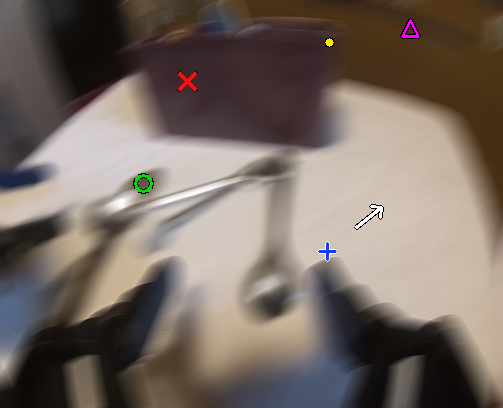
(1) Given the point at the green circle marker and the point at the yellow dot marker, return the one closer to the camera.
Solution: the point at the yellow dot marker
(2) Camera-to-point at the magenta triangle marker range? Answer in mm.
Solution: 391 millimetres
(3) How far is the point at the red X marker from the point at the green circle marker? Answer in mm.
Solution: 98 millimetres
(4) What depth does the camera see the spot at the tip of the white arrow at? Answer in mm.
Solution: 171 millimetres
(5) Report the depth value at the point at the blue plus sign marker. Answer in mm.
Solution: 153 millimetres
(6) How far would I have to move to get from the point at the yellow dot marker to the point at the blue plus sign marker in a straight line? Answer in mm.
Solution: 144 millimetres
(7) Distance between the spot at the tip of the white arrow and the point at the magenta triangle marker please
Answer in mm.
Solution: 569 millimetres
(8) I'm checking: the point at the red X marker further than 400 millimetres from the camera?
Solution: nope
